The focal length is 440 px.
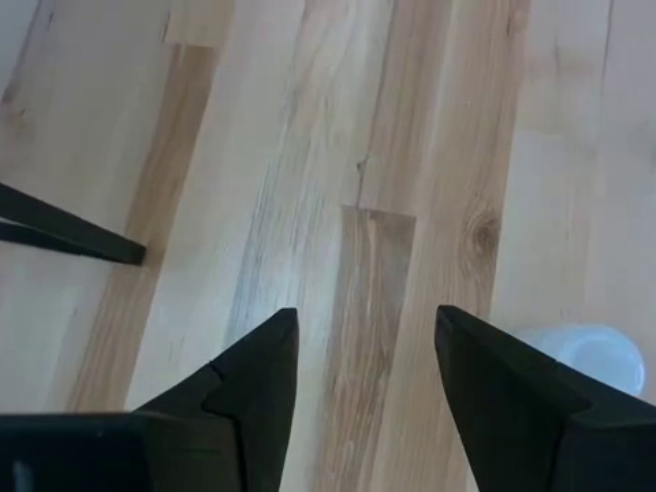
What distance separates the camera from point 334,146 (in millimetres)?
250

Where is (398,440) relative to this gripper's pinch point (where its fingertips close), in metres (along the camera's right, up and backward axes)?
(0.025, -0.075, -0.105)

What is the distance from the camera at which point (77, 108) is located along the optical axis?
26.8cm

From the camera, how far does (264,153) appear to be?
0.827 feet

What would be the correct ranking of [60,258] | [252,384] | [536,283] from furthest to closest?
[60,258] > [536,283] > [252,384]

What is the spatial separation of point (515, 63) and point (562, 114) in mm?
39

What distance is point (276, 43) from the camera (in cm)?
26.7

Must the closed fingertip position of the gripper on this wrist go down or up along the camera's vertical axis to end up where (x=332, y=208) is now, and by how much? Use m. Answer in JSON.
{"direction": "up", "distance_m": 0.041}

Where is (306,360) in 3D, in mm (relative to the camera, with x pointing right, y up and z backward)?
(-11, -58, -226)

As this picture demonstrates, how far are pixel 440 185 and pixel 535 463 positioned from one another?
0.19 metres

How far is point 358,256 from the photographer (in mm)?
235

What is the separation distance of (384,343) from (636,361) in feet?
0.35

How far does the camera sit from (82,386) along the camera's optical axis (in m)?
0.23

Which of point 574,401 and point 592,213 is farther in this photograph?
point 592,213

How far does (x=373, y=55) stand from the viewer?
0.853ft

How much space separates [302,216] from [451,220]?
80 millimetres

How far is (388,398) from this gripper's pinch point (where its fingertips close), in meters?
0.12

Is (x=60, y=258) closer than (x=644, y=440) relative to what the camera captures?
No

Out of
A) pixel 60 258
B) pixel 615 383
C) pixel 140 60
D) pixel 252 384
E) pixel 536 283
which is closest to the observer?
pixel 252 384

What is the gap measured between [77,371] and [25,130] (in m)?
0.15

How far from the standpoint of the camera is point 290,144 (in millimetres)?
252

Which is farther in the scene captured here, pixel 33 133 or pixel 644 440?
pixel 33 133

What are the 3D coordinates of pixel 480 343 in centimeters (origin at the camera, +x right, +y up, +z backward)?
(2.8, -1.8, -8.2)

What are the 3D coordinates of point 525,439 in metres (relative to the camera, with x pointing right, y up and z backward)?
(0.030, -0.029, -0.066)

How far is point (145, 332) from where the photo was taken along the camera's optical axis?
0.23m

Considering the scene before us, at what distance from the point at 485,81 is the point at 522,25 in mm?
42

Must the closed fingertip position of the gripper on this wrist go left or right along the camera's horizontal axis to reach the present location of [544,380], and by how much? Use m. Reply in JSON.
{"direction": "right", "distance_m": 0.024}
